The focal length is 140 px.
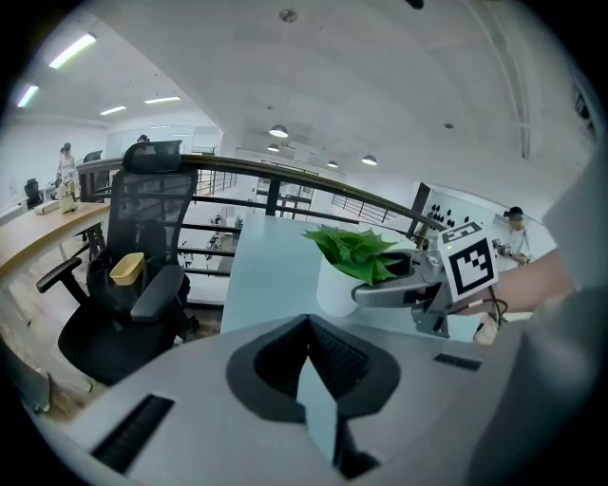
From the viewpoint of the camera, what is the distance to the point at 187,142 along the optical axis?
10.822 feet

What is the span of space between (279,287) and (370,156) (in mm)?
5080

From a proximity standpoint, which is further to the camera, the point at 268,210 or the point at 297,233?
the point at 268,210

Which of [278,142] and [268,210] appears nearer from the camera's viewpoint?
[268,210]

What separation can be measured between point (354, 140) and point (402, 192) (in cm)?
273.8

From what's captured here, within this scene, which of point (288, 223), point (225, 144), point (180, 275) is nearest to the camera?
point (180, 275)

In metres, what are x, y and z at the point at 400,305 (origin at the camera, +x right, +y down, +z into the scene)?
(0.122, 0.078, 0.150)

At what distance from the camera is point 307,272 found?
0.34m

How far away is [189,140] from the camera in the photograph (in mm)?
3298

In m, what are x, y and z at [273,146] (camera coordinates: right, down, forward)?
(-1.281, -4.189, 5.435)

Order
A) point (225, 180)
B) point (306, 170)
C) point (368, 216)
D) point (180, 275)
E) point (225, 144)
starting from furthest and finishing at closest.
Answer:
point (306, 170), point (368, 216), point (225, 180), point (225, 144), point (180, 275)

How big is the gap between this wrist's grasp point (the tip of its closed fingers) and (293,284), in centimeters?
18.8

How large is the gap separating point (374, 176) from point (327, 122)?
298.9 centimetres

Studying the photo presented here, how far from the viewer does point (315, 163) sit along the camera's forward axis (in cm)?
682.5

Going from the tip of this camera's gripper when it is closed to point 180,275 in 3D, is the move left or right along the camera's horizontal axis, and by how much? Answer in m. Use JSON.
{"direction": "left", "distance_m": 0.395}

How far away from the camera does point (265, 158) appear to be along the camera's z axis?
256.95 inches

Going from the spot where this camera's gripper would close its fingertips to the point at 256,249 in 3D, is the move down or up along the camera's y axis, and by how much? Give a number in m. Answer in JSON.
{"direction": "up", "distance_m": 0.037}

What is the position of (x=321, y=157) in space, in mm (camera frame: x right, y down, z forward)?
(950, -4364, 6555)

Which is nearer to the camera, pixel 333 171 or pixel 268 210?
pixel 268 210

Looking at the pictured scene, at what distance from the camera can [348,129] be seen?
4123 millimetres

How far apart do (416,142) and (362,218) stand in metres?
3.65

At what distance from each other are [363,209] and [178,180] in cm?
655.4

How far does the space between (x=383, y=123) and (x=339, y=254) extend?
5181 mm

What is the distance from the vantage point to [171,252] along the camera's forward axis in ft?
1.58

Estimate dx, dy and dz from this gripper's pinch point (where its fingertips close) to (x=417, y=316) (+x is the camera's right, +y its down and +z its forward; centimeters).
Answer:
(16.4, 5.7, 5.6)

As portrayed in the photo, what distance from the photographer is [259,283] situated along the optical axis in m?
0.27

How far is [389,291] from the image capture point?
152mm
